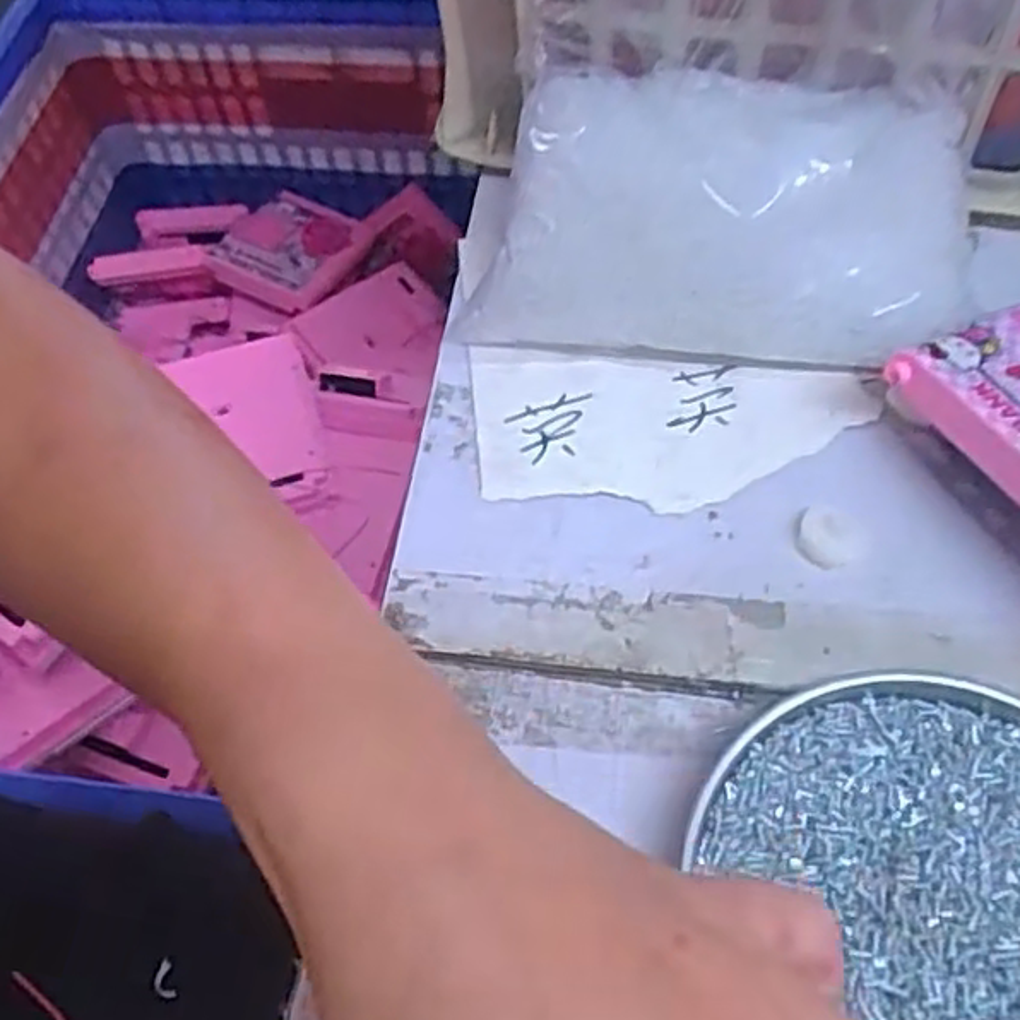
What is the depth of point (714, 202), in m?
0.347
